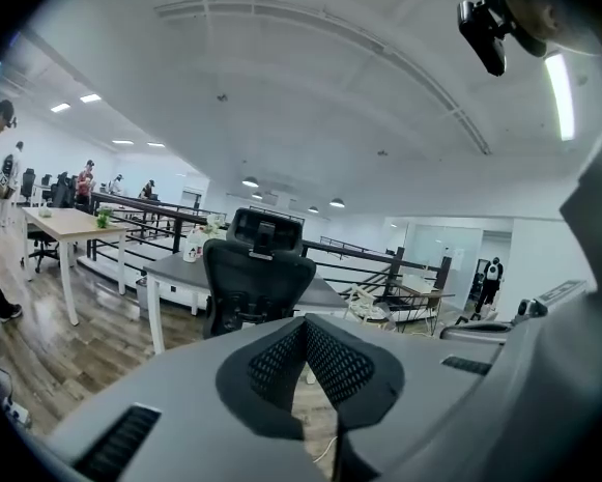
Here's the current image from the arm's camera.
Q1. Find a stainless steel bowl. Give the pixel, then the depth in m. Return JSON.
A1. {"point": null, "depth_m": null}

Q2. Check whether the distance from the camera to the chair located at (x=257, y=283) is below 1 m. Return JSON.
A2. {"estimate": true}

